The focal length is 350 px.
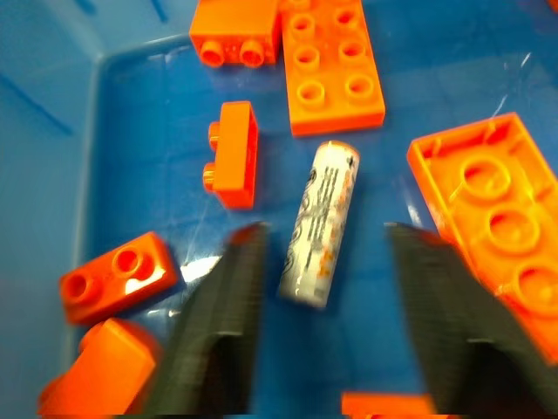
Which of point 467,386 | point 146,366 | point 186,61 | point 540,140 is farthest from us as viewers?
point 186,61

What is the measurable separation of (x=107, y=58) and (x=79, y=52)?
0.46 inches

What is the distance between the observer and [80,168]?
0.13 m

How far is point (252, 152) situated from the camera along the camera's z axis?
12.0 centimetres

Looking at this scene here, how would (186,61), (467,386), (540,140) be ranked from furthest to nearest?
(186,61) > (540,140) > (467,386)

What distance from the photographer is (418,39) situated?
13.6 cm

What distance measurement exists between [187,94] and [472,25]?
0.12 metres

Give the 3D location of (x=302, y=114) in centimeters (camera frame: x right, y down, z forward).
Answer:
(1.0, -3.3, 12.0)

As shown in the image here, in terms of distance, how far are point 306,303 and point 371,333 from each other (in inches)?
0.84

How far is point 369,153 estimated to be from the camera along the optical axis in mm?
122

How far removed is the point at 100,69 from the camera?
0.497 ft

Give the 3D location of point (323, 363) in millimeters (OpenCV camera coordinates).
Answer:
(14, 44, 98)

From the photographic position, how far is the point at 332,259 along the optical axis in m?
0.10

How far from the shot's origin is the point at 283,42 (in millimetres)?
132

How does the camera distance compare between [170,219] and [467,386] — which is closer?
[467,386]

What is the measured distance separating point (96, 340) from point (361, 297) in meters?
0.08

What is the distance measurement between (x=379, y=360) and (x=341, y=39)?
0.11m

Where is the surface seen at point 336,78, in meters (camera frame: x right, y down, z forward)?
(0.022, -0.047, 0.124)

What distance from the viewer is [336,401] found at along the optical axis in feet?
0.31

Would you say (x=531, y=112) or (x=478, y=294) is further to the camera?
(x=531, y=112)

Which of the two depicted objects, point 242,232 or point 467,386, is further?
point 242,232

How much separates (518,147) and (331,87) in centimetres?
6.3

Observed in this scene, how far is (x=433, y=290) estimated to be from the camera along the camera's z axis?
0.238 feet
